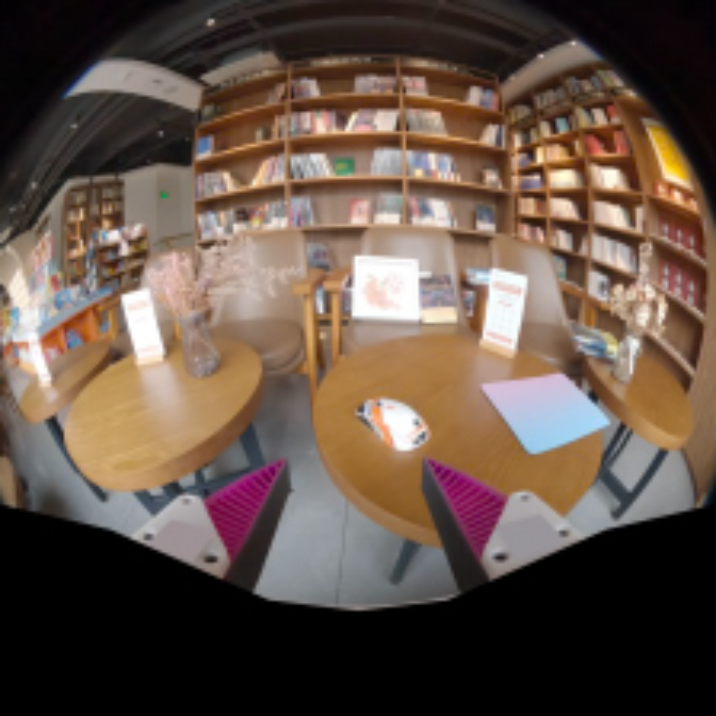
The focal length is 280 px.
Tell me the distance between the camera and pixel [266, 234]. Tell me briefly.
The camera is separated from pixel [266, 234] by 1.207m.
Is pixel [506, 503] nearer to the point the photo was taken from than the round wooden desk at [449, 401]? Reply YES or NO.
YES
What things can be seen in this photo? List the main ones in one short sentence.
There are wooden bookshelves full of books, round wooden tables, chairs, vases of dried flowers, standing cards, a computer mouse and a pink and blue mat.
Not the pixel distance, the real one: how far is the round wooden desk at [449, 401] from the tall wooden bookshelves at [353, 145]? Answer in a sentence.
The distance of the round wooden desk at [449, 401] from the tall wooden bookshelves at [353, 145] is about 2.139m.
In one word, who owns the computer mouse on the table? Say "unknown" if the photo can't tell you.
Unknown
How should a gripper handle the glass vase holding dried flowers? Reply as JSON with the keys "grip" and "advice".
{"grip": "gentle", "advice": "Hold the vase upright around its body, move slowly and avoid knocking the dried flowers."}
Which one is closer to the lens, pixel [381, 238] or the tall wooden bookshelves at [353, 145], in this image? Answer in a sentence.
Of pixel [381, 238] and the tall wooden bookshelves at [353, 145], the one in front from the camera's view is pixel [381, 238].
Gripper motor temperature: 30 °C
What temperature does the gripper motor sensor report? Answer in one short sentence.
The gripper motor sensor reports 30 °C.
